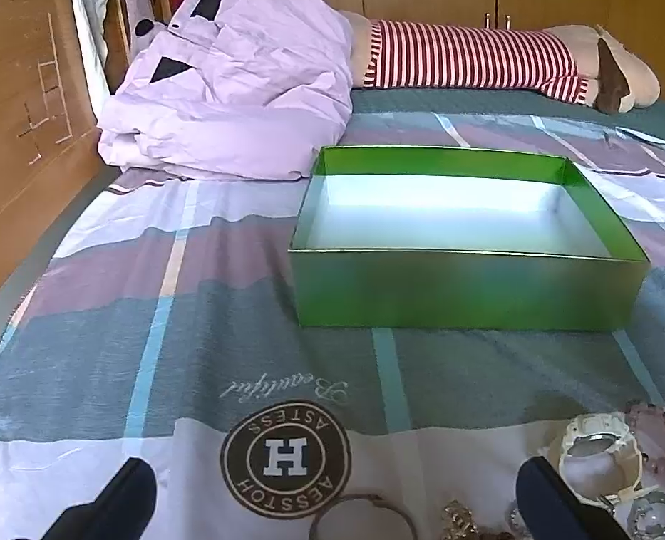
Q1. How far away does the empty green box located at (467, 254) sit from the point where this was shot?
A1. 28.4 cm

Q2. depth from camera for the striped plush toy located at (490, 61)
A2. 91.5 cm

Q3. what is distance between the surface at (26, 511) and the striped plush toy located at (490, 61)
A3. 112.9 cm

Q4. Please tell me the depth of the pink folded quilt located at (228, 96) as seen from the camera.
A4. 59.0 cm

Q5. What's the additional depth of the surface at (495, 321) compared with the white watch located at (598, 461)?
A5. 9.4 cm

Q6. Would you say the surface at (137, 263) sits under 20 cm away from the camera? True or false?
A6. false

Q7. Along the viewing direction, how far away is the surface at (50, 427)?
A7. 27.1 cm

